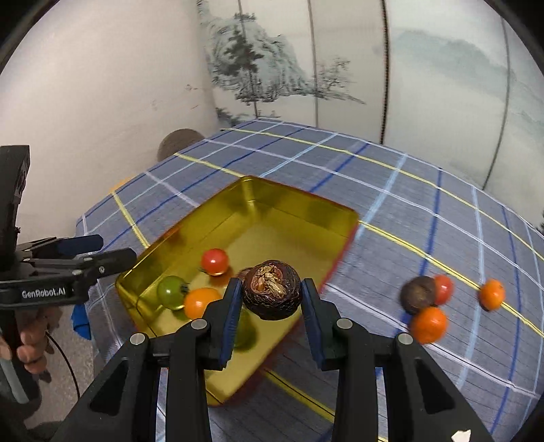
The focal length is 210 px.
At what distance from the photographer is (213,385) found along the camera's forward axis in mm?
146

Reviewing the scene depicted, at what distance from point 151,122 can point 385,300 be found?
1.795 meters

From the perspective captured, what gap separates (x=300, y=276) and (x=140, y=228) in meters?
0.282

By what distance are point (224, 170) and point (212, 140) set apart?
0.232 metres

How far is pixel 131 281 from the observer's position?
0.199 meters

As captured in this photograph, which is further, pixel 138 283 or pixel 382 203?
pixel 382 203

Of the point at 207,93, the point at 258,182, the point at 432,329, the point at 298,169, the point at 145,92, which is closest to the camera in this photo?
the point at 432,329

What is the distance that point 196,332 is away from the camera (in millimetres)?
70

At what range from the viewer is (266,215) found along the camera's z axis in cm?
30.0

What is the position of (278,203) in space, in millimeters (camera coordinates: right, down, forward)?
(12, -39, 294)

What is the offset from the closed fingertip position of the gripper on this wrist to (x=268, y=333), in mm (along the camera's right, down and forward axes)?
(-3, 61, 53)

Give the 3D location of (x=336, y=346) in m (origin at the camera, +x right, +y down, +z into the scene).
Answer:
(0.025, 0.043, 0.067)

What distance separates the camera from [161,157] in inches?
56.30

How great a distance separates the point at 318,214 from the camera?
260 millimetres

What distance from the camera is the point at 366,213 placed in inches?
11.30

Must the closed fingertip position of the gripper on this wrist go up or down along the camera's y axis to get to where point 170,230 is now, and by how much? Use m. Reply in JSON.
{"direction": "up", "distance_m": 0.036}

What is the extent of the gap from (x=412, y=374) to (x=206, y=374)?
175mm

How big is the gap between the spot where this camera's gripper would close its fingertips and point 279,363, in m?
0.088

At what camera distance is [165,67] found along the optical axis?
43.86 inches

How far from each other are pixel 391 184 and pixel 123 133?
1712 millimetres

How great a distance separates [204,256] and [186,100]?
1.759 m

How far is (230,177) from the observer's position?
15.79 inches

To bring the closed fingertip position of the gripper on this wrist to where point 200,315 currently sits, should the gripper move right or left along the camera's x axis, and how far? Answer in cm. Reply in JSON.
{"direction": "left", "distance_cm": 6.6}

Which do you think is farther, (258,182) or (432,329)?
(258,182)

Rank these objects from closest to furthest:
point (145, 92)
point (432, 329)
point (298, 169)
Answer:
1. point (432, 329)
2. point (298, 169)
3. point (145, 92)

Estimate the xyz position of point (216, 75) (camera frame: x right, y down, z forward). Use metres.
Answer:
(-0.441, -1.258, 1.313)

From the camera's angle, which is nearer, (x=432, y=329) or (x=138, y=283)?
(x=432, y=329)
